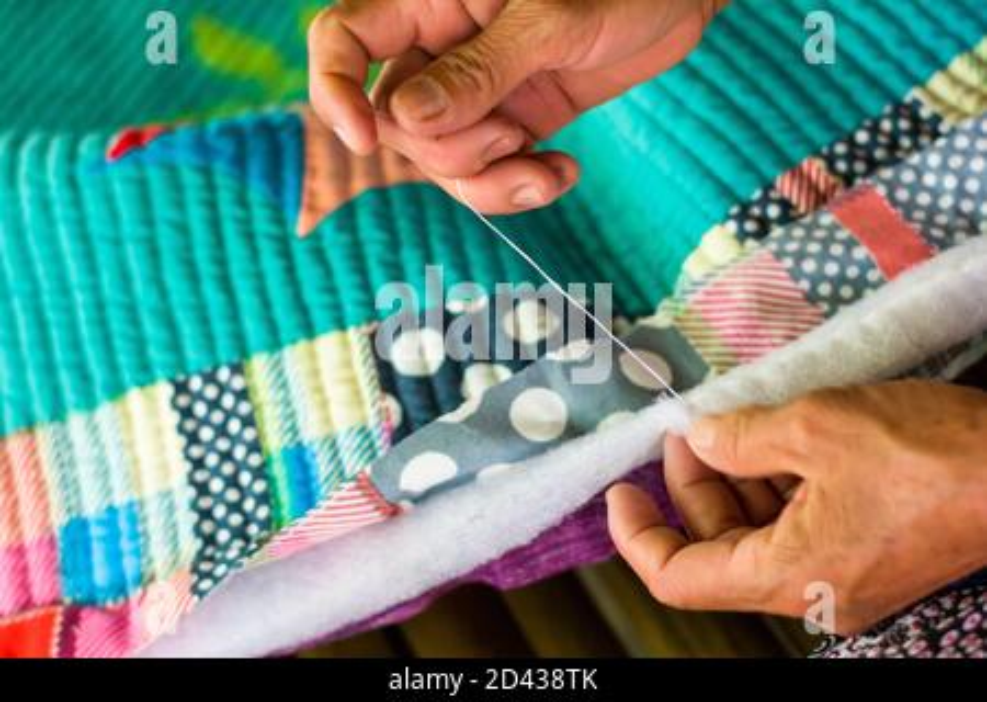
Prompt: Give me a length estimate for the polka dot fabric patch seen at (x=538, y=411).
Response: Approx. 11.1cm

Prompt: How far would I have to move to get from the polka dot fabric patch seen at (x=538, y=411) to the white thread seen at (x=566, y=295) in a straight line?
Response: Approx. 4.5cm

Prompt: Looking at this picture, how long is the red fabric patch seen at (x=882, y=231)?
Response: Approx. 3.3cm

Prompt: For a 4cm opening, is the red fabric patch seen at (x=882, y=231) narrow enough? Return a boolean.
Response: True

Prompt: How wide is the striped fabric patch seen at (x=746, y=312) where the fingers would close on it?
Response: Approx. 4.1cm

Prompt: The striped fabric patch seen at (x=746, y=312) from the red fabric patch seen at (x=882, y=231), distance?
Response: Approx. 5.4cm

